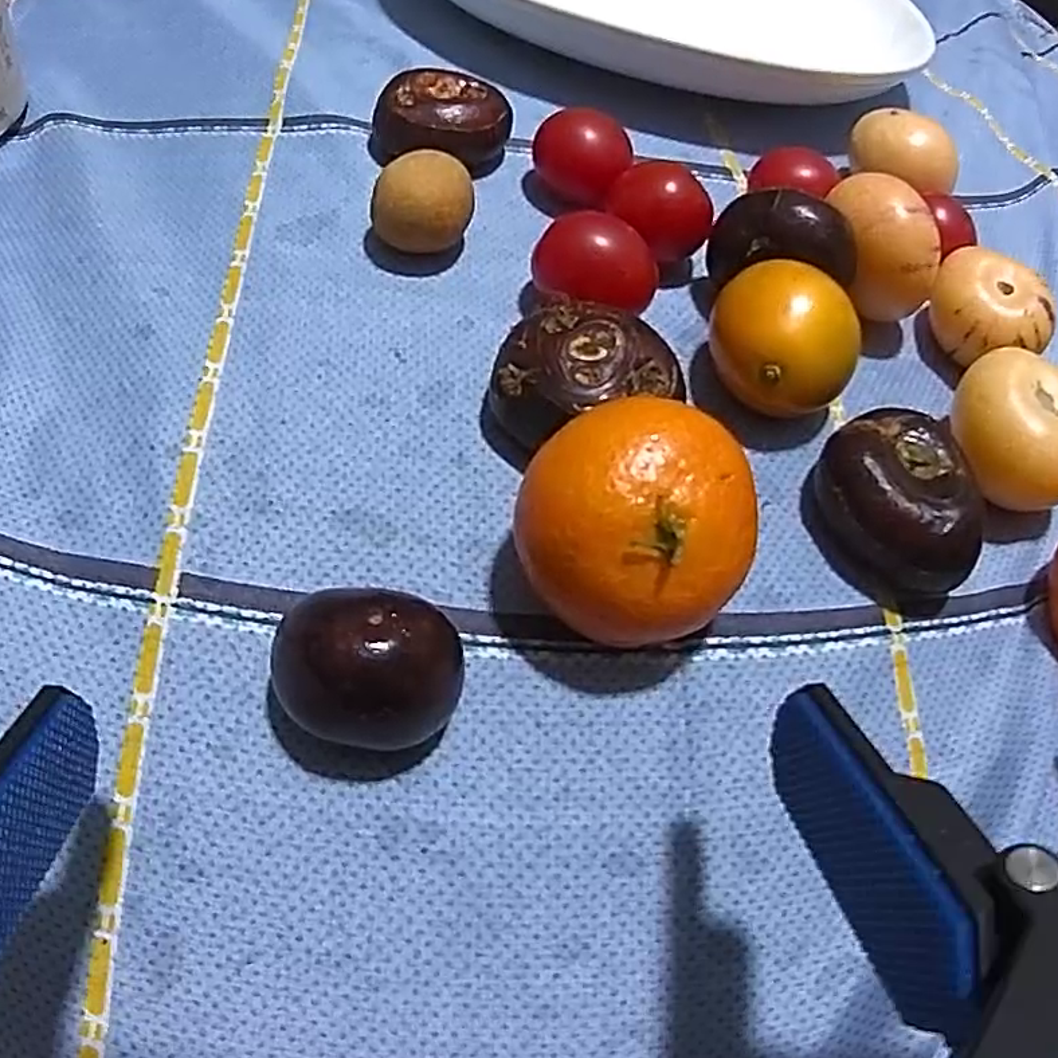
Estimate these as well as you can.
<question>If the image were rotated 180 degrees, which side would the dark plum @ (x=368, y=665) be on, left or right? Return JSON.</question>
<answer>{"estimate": "right"}</answer>
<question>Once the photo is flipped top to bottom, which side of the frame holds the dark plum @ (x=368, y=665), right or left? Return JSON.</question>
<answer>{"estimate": "left"}</answer>
